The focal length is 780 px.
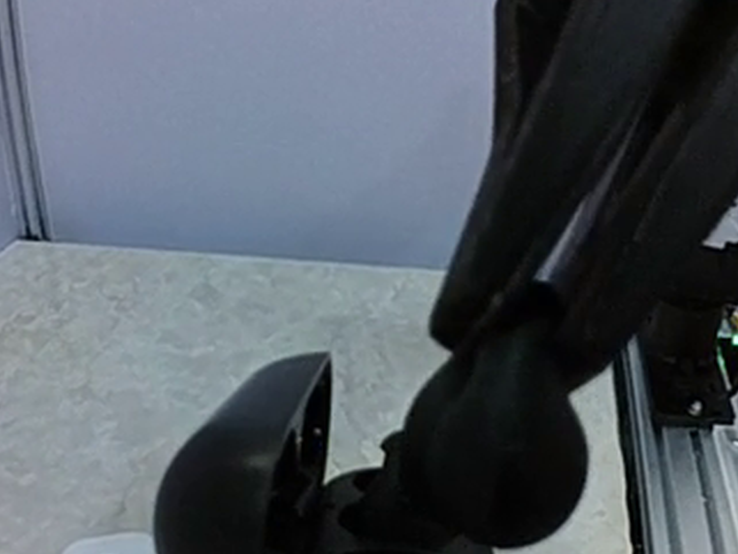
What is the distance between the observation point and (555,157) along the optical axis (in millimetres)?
64

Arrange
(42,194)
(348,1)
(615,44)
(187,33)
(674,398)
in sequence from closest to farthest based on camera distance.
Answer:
(615,44) < (674,398) < (348,1) < (187,33) < (42,194)

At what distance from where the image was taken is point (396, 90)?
81.5 cm

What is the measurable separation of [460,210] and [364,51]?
0.20 m

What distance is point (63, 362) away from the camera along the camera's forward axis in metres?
0.67

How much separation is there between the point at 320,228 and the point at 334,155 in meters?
0.09

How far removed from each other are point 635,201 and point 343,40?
779mm

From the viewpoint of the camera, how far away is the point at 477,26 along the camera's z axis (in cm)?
76.6

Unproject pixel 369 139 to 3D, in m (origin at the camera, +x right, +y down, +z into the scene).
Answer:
(0.000, -0.150, 0.845)

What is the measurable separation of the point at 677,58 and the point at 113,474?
0.54 metres

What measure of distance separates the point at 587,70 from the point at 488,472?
3.5 cm

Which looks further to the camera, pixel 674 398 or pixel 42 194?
pixel 42 194

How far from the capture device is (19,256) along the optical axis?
877 millimetres

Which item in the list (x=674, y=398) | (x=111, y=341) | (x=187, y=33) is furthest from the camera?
(x=187, y=33)

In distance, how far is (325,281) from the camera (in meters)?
0.81

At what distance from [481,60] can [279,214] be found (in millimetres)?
296

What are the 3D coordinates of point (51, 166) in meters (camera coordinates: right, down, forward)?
(-0.410, -0.142, 0.949)

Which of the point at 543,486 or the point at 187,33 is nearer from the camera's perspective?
the point at 543,486

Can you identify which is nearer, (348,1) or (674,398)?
(674,398)

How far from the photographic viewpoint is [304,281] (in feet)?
2.65

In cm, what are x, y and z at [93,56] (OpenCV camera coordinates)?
(-33.0, -26.3, 87.1)

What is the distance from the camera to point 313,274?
2.696ft

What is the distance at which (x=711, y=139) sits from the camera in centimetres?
6.3
